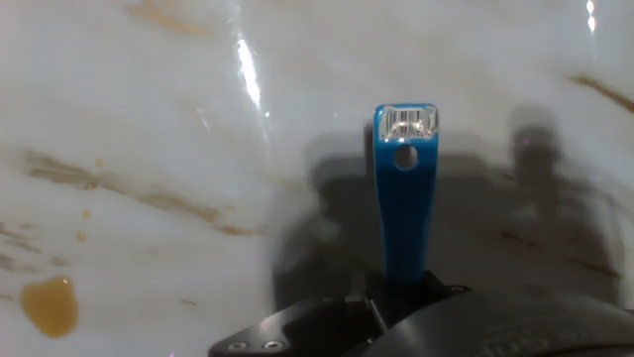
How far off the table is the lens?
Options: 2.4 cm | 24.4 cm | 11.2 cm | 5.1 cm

24.4 cm

